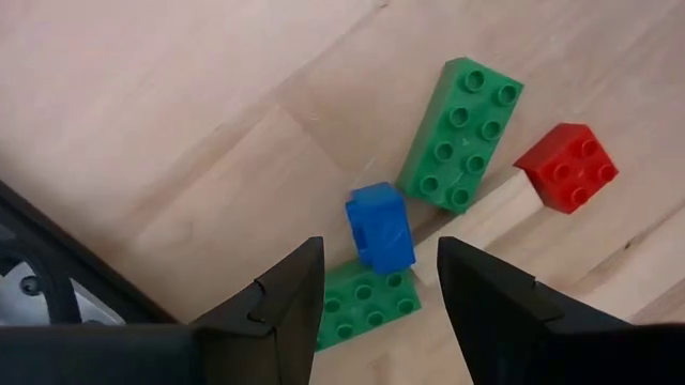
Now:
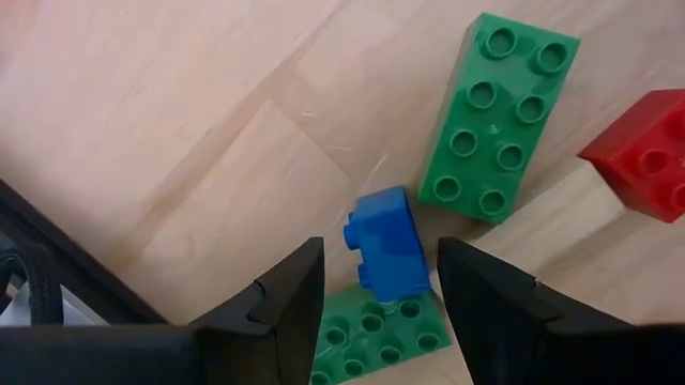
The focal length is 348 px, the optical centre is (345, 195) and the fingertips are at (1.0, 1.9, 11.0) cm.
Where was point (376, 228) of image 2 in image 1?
[377, 214]
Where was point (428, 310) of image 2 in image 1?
[408, 280]
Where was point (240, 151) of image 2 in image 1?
[248, 146]
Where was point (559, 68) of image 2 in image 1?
[510, 103]
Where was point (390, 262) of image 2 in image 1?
[385, 243]
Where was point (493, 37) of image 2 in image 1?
[470, 77]
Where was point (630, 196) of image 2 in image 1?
[547, 195]
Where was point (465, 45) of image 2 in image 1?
[445, 78]
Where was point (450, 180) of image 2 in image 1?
[432, 179]
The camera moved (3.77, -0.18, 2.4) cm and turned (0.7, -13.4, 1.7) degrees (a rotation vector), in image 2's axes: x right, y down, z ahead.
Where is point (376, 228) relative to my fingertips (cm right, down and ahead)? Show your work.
Match in image 1: (377, 214)
Lens distortion: small
Corrected for the turn = (377, 214) rotated by (-0.7, 13.4, -1.7) degrees = (463, 217)
Parallax in x = 463 − 376 = 87 px
Pixels from centre = 463 − 345 = 118 px
Depth = (focal length × move right − pixels from centre × move ahead) ÷ parallax = (348 × 3.77 − 118 × 2.4) ÷ 87 = (1311.96 − 283.2) ÷ 87 = 1028.76 ÷ 87 = 11.8 cm
Right of the camera = (x − centre x) × depth ÷ focal length = (376 − 345) × 11.8 ÷ 348 = 1.1 cm
Down from the camera = (y − centre y) × depth ÷ focal length = (228 − 195) × 11.8 ÷ 348 = 1.1 cm
Offset = (right, down, depth) − fingertips = (1.1, 1.1, 11.8) − (1.0, 1.9, 11.0) = (0.1, -0.8, 0.8) cm
Between the fingers? maybe
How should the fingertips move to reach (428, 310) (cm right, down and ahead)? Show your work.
Match in image 1: (408, 280)
Lens distortion: small
Corrected for the turn = (408, 280) rotated by (-0.7, 13.4, -1.7) degrees = (501, 288)
Parallax in x = 501 − 428 = 73 px
Pixels from centre = 501 − 345 = 156 px
Depth = (focal length × move right − pixels from centre × move ahead) ÷ parallax = (348 × 3.77 − 156 × 2.4) ÷ 73 = (1311.96 − 374.4) ÷ 73 = 937.56 ÷ 73 = 12.8 cm
Right of the camera = (x − centre x) × depth ÷ focal length = (428 − 345) × 12.8 ÷ 348 = 3.1 cm
Down from the camera = (y − centre y) × depth ÷ focal length = (310 − 195) × 12.8 ÷ 348 = 4.2 cm
Offset = (right, down, depth) − fingertips = (3.1, 4.2, 12.8) − (1.0, 1.9, 11.0) = (2.1, 2.3, 1.8) cm
Between the fingers? no
